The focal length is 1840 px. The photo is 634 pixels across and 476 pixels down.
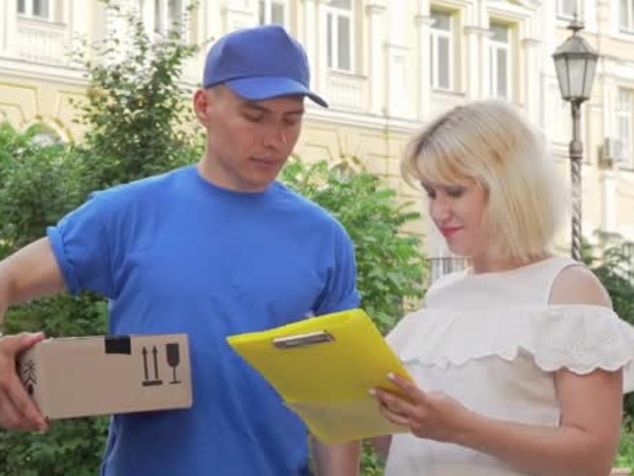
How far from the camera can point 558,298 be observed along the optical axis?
345 centimetres

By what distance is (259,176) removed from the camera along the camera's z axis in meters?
3.71

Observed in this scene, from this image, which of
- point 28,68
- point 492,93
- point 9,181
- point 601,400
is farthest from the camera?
point 492,93

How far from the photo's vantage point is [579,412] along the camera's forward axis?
3306mm

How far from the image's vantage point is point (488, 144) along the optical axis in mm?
3432

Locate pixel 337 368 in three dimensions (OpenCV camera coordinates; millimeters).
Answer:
(35, 225, 3185)

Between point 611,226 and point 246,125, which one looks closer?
point 246,125

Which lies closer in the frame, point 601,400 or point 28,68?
point 601,400

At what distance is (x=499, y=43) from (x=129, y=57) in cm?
2067

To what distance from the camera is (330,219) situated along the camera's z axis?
3869 mm

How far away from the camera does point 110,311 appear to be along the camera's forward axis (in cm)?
375

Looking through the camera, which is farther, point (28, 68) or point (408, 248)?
point (28, 68)

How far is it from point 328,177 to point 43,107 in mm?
11104

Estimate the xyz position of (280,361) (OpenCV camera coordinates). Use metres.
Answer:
(-0.06, 0.22, 3.23)

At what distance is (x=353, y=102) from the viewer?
29.3m

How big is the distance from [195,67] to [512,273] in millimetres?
22721

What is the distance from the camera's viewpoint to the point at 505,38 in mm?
32877

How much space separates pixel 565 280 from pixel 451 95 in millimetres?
27583

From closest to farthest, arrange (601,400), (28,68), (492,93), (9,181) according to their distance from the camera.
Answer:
1. (601,400)
2. (9,181)
3. (28,68)
4. (492,93)

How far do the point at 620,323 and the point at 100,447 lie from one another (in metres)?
7.30

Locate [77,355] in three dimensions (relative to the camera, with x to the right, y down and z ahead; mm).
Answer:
(-441, 216, 3392)

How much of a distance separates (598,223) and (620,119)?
226 cm

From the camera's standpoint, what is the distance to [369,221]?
43.8 ft
